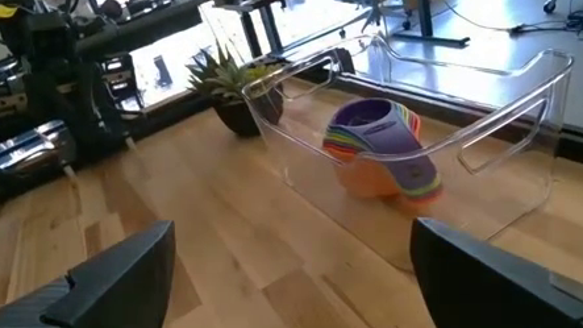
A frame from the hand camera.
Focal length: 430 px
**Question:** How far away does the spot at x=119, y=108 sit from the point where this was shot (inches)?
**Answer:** I'd estimate 28.1 in.

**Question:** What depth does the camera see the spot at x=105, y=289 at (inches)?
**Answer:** About 2.6 in.

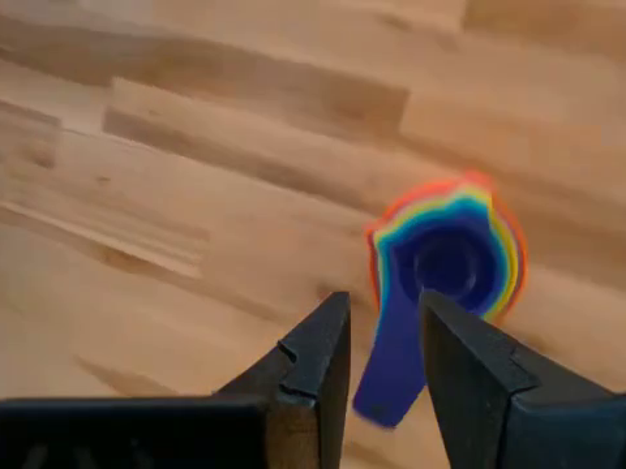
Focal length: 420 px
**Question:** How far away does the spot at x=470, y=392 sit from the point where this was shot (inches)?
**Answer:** I'd estimate 2.8 in.

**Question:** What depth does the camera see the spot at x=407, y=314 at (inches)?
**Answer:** About 8.6 in.

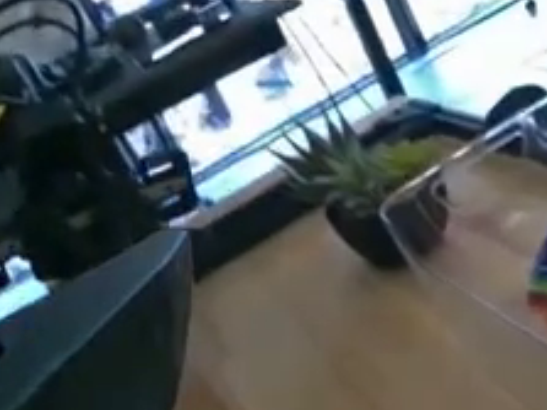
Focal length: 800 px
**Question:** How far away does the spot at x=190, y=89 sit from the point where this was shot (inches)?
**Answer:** I'd estimate 47.5 in.

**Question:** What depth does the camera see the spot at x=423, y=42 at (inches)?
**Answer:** About 152.8 in.

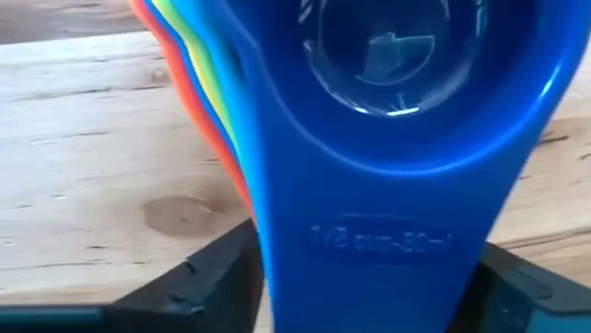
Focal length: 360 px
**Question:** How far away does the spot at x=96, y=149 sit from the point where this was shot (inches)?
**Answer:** I'd estimate 5.1 in.

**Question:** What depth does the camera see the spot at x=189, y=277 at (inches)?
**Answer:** About 2.6 in.

